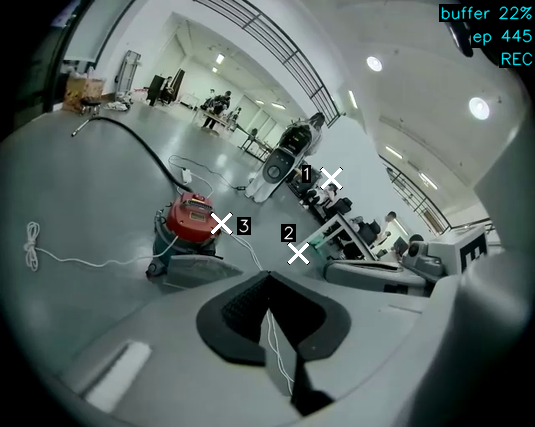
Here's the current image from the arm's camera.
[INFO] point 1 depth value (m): 4.15
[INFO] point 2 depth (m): 1.69
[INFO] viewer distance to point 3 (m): 1.13
